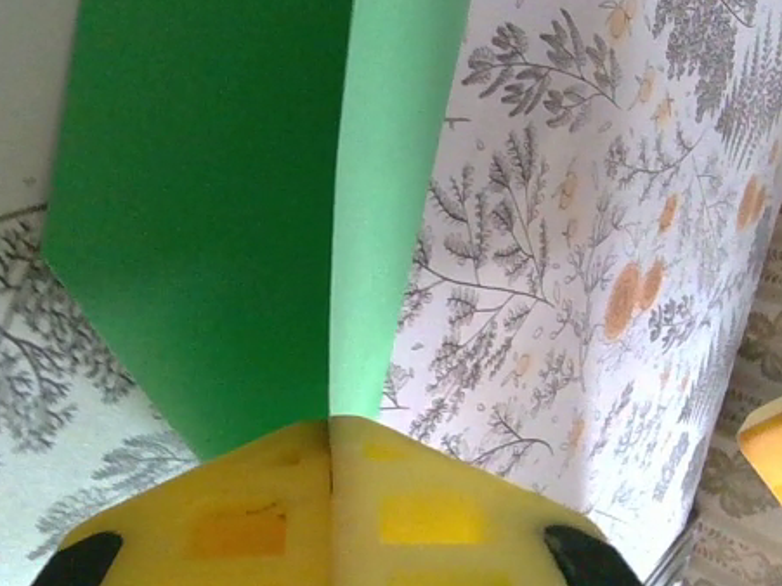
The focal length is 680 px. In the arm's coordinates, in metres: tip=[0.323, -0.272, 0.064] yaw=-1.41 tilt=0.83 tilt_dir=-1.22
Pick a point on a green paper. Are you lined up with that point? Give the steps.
Green paper: at (188, 231)
Going straight down, the gripper lands at: (263, 411)
Gap right in the image ≈ -0.004 m
Gap up in the image ≈ 0.029 m
Image right, in the arm's axes = (cos(yaw), sin(yaw)) = (cos(-1.41), sin(-1.41)) = (0.160, -0.987)
Image up, in the arm's axes = (-sin(yaw), cos(yaw)) = (0.987, 0.160)
Move = gap right × image right + gap up × image up = -0.004 × (0.160, -0.987) + 0.029 × (0.987, 0.160) = (0.028, 0.009) m
Goal = tip + move = (0.323, -0.272) + (0.028, 0.009) = (0.351, -0.263) m
Distance to move = √(0.028² + 0.009²) = 0.029 m
Lined up (within 0.02 m)? 0.029 ≥ 0.02, so no
